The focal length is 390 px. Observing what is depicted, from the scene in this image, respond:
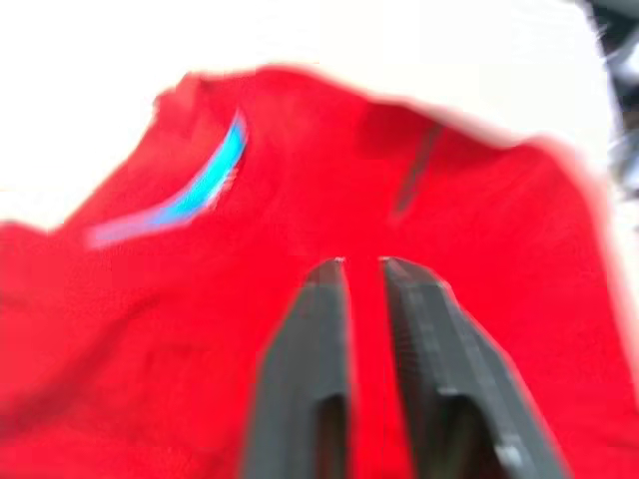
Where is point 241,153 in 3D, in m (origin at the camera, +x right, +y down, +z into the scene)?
(-0.040, -0.044, 0.204)

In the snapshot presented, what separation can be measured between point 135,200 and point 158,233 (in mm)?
19

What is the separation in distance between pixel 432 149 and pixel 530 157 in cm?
5.0

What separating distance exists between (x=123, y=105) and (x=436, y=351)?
21.5cm

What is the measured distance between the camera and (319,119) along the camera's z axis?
0.708 ft

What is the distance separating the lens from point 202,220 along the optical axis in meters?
0.179

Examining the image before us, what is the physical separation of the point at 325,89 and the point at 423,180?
7.6 cm

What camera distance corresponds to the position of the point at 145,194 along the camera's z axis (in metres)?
0.179

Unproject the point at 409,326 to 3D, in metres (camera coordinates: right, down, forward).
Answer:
(0.016, 0.015, 0.068)

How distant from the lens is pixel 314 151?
0.682 feet

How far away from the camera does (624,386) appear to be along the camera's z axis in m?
0.140

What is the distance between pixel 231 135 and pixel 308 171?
0.046 metres

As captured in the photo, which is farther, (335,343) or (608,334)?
(608,334)

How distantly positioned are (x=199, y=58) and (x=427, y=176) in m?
0.170

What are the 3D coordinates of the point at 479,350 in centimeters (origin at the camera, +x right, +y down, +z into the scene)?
(2.6, 1.8, 6.3)

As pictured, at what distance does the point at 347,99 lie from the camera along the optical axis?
0.221 metres

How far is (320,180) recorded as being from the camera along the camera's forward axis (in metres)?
0.199

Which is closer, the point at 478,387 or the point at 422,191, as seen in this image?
the point at 478,387

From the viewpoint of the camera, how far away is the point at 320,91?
221mm

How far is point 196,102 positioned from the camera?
8.27 inches

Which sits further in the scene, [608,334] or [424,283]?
[608,334]
